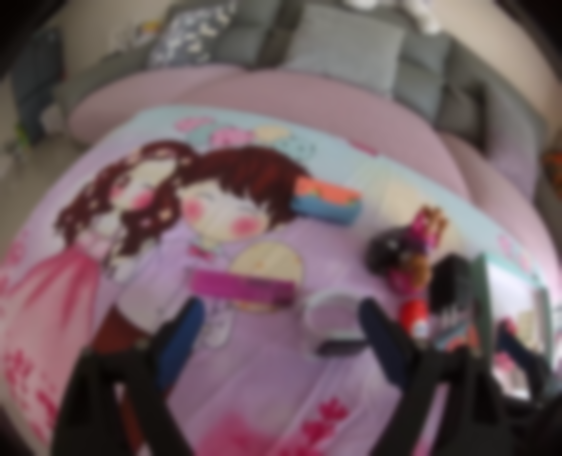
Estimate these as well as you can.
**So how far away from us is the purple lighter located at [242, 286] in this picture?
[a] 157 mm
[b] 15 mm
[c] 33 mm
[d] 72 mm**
a

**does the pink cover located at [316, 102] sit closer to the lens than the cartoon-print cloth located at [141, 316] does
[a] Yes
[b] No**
b

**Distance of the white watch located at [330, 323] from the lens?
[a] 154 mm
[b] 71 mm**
a

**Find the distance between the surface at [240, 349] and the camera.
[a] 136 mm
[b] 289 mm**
a

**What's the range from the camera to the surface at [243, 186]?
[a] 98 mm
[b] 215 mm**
b

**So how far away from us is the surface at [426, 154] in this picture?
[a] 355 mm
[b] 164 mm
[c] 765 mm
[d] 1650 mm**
a

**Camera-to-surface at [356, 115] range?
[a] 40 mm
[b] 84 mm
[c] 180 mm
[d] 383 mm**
d

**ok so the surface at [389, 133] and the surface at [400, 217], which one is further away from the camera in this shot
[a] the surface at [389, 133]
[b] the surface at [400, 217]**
a

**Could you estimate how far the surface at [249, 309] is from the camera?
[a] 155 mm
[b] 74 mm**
a

